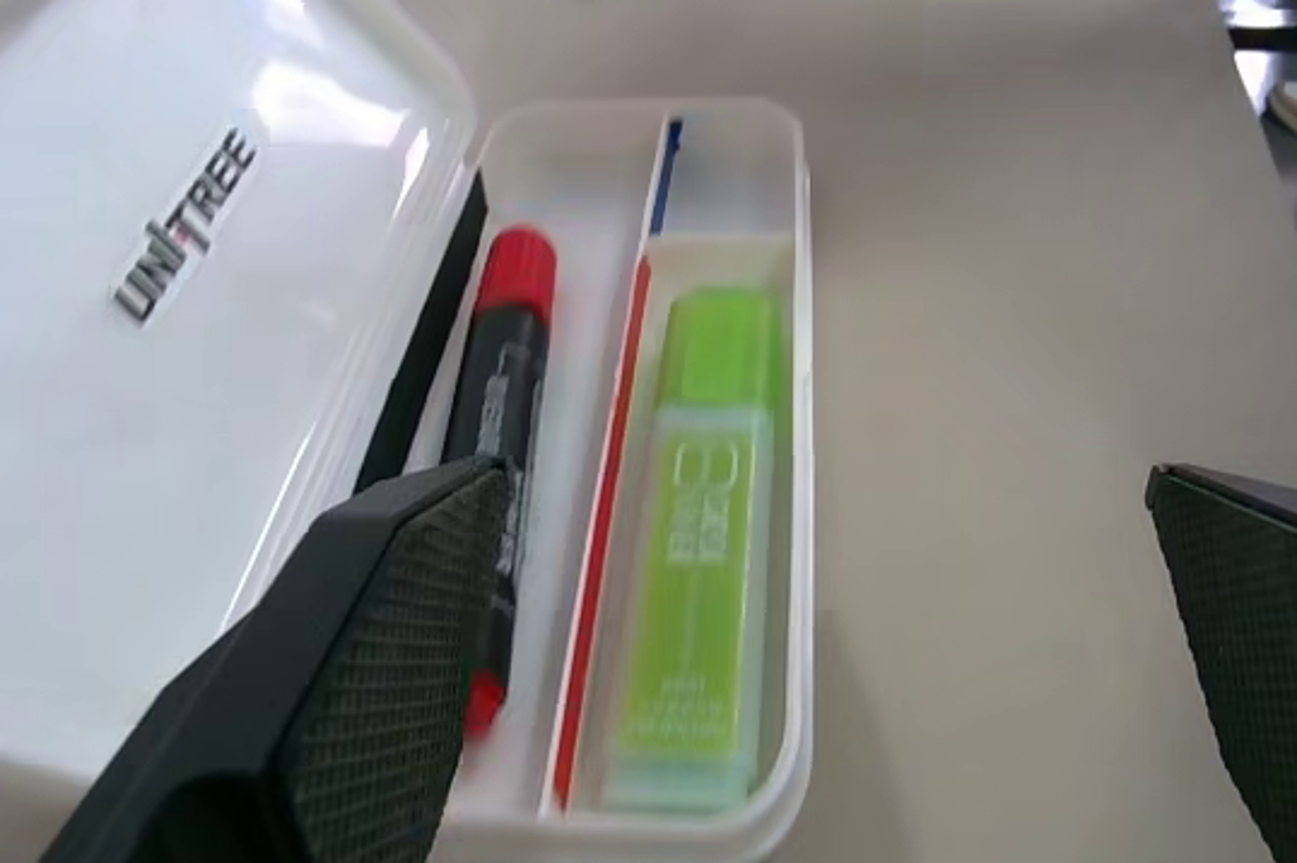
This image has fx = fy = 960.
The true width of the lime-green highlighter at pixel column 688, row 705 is 0.9 in.
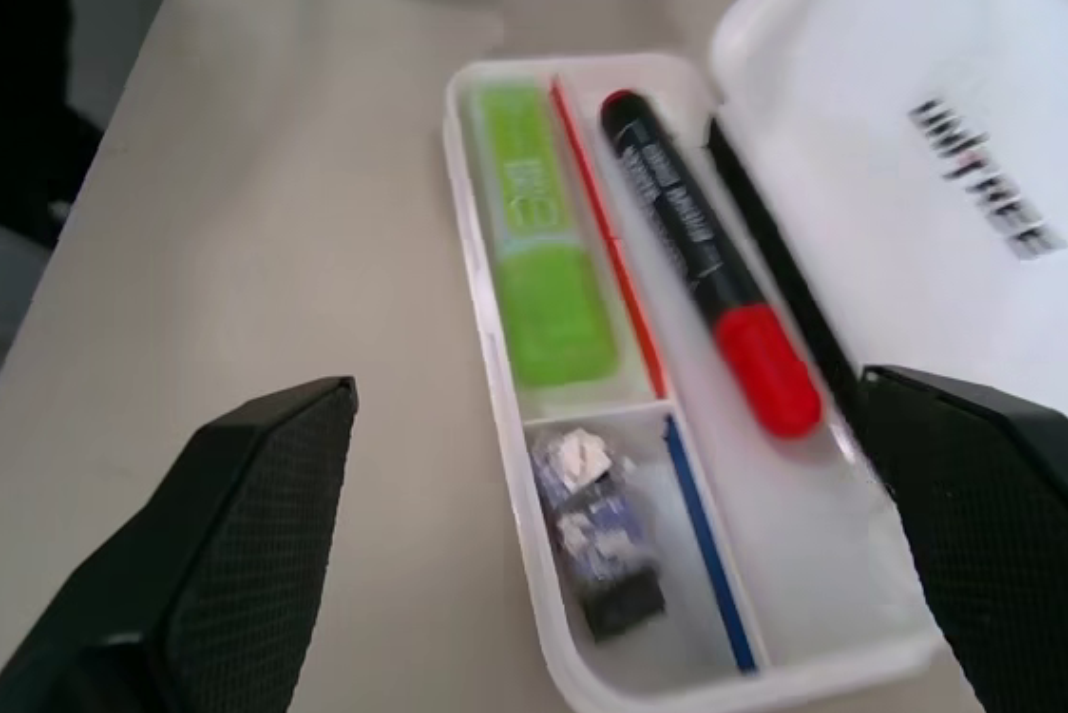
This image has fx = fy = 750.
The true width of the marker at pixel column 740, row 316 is 0.7 in.
